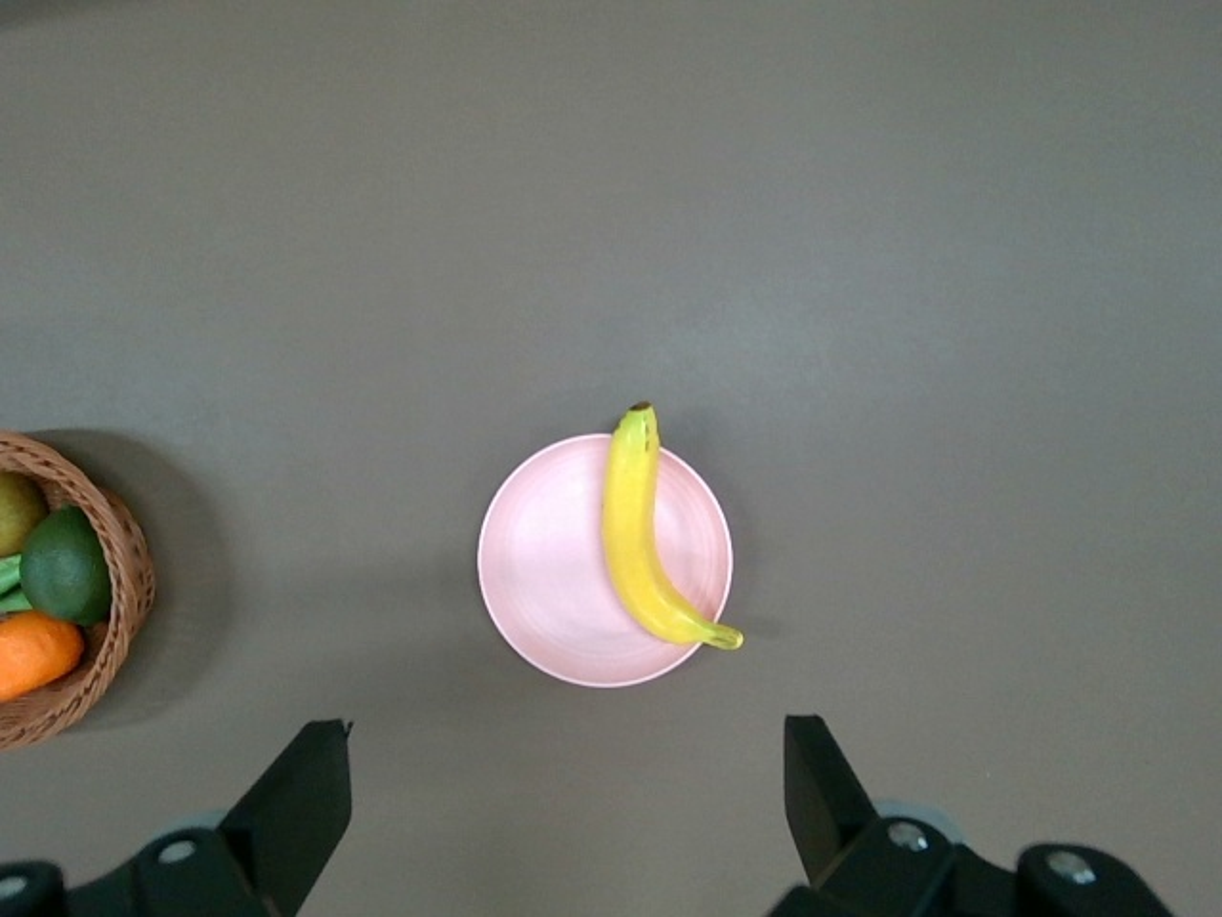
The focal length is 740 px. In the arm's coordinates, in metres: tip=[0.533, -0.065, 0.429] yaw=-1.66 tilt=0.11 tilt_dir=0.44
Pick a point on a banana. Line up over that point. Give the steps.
Banana: at (650, 535)
Going straight down, the gripper lands at: (625, 528)
Offset right in the picture ≈ 0.018 m
Offset up in the picture ≈ -0.006 m
Picture right, in the arm's axes = (cos(yaw), sin(yaw)) = (cos(-1.66), sin(-1.66)) = (-0.089, -0.996)
Picture up, in the arm's axes = (-sin(yaw), cos(yaw)) = (0.996, -0.089)
Move = offset right · picture right + offset up · picture up = 0.018 · (-0.089, -0.996) + (-0.006) · (0.996, -0.089) = (-0.008, -0.017) m
Target = tip + move = (0.533, -0.065) + (-0.008, -0.017) = (0.525, -0.082) m
Distance to move = √((-0.008)² + (-0.017)²) = 0.019 m
Lined up before the move (within 0.02 m)? 0.019 < 0.02, so yes
